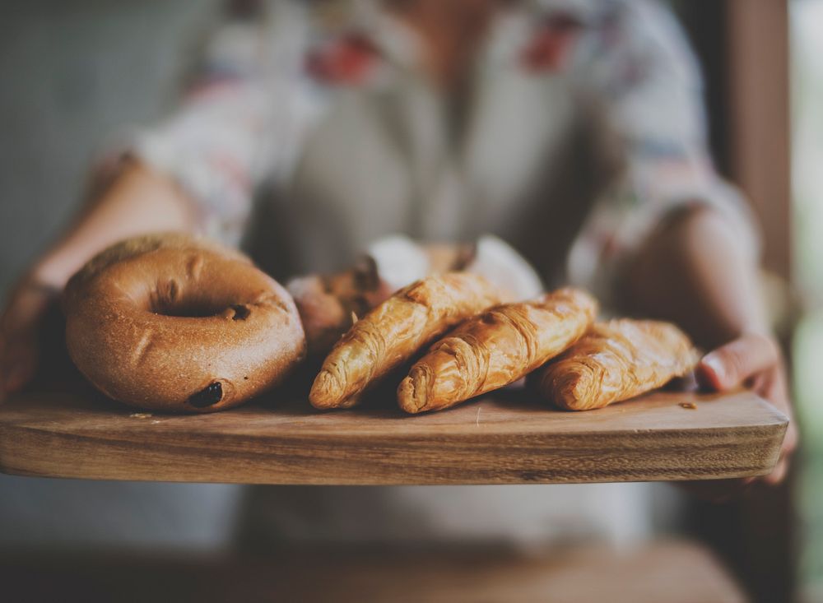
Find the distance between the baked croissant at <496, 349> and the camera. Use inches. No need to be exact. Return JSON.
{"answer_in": 15}

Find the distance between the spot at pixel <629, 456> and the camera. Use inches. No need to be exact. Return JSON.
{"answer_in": 14}

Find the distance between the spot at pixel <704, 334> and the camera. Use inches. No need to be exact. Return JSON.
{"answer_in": 21}

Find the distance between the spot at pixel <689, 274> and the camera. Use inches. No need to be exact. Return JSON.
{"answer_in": 22}

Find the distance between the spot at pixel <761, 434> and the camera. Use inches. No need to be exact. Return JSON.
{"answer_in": 15}

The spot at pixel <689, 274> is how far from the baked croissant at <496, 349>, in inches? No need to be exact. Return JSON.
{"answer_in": 9}

